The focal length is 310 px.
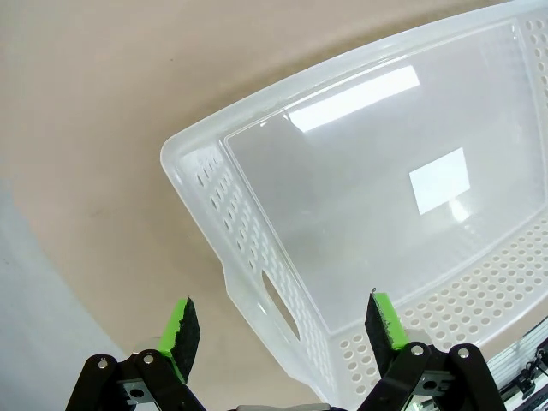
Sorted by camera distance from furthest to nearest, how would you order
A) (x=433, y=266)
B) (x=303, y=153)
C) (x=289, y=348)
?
(x=433, y=266)
(x=303, y=153)
(x=289, y=348)

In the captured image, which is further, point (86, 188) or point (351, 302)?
point (351, 302)

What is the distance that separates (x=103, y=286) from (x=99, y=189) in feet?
0.271

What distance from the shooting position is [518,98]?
0.606 feet

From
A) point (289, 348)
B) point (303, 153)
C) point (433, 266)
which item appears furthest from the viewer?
point (433, 266)

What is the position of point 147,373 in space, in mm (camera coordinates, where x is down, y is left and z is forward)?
(61, 47, 98)

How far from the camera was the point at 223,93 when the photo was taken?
0.176 meters

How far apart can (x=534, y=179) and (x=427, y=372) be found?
9.58 inches

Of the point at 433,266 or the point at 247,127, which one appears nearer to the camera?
the point at 247,127

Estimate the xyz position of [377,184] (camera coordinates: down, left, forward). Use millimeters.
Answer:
(-17, -70, 203)

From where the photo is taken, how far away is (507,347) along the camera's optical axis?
11.78 inches

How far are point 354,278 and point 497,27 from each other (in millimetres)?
233

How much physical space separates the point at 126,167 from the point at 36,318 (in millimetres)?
200

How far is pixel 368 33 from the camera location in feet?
0.547

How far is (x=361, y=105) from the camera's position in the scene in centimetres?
18.4

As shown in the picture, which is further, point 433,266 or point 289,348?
point 433,266

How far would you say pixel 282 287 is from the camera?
19.0 centimetres

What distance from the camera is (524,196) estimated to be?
21.8cm

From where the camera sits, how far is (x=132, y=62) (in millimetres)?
163

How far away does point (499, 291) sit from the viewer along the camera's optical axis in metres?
0.199

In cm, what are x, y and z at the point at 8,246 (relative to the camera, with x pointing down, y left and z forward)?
(3.2, 23.5, 20.1)

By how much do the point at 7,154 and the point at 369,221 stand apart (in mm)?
282

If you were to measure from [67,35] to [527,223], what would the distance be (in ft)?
1.349
